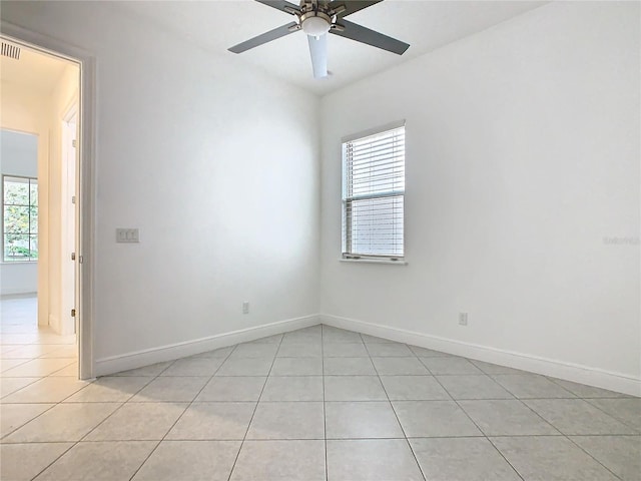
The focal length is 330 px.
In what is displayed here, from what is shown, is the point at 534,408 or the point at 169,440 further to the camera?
the point at 534,408

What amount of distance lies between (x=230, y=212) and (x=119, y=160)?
1.07 meters

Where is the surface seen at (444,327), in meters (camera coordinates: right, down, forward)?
(1.18, 0.83, 3.19)

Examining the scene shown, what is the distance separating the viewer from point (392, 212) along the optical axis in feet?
12.0

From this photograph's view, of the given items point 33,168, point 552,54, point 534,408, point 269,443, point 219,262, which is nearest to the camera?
point 269,443

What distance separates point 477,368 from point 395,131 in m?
2.44

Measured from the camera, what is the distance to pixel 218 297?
3.31 meters

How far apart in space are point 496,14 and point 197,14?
243cm

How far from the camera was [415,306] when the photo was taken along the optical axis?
3389 mm

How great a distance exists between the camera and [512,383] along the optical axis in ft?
8.10

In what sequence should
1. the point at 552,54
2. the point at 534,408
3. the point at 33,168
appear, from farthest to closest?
the point at 33,168, the point at 552,54, the point at 534,408

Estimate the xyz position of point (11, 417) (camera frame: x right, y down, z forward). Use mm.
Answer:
(-1793, 1026, 1936)

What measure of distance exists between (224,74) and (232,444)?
3208mm

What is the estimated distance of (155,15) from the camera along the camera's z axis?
273cm

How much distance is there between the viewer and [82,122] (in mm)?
2492

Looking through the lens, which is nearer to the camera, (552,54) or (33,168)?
(552,54)

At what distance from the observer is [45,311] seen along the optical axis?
409 cm

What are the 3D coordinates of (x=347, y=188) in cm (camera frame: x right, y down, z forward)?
(32, -63, 407)

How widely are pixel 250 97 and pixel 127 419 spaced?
3072 millimetres

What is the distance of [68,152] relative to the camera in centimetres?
375

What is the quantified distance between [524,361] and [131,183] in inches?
138

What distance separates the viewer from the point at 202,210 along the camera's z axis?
3180mm

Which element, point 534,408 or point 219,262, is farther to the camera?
point 219,262
